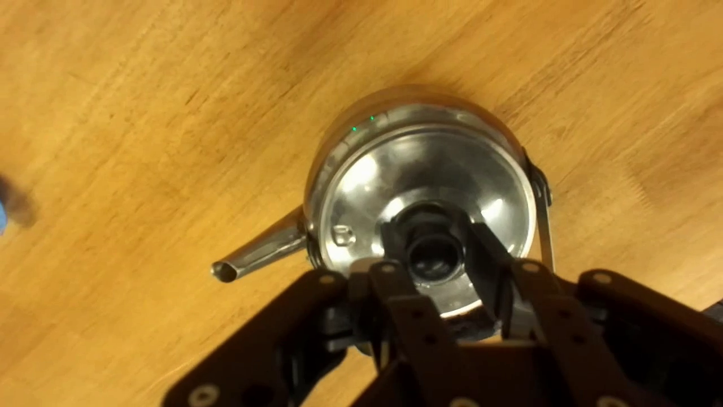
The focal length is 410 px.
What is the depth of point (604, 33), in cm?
22.2
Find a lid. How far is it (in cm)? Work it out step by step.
Pixel: (430, 161)
Opposite edges: (321, 203), (530, 184)
Size in the image = √((530 - 321)² + (203 - 184)²) = 210 px
Actual size ≈ 8.8 cm
Distance from the camera = focal length × actual size / size in the image = 410 × 8.8 / 210 = 17.2 cm
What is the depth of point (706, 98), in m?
0.24
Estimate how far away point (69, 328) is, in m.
0.29
